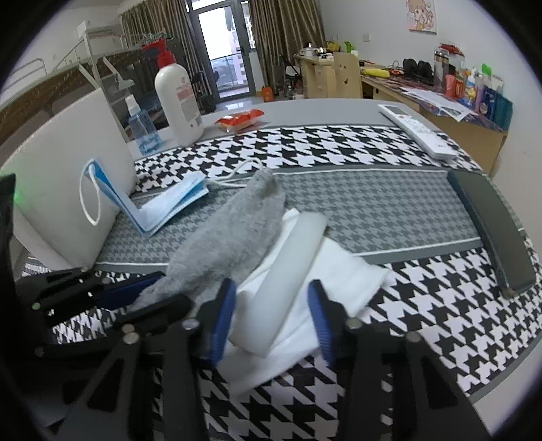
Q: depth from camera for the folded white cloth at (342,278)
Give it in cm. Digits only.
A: 12.8
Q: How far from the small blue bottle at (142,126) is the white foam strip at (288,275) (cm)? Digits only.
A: 38.1
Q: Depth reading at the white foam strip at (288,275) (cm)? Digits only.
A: 13.2
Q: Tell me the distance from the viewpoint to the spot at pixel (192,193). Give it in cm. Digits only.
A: 19.2
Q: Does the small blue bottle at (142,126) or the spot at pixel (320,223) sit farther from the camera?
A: small blue bottle at (142,126)
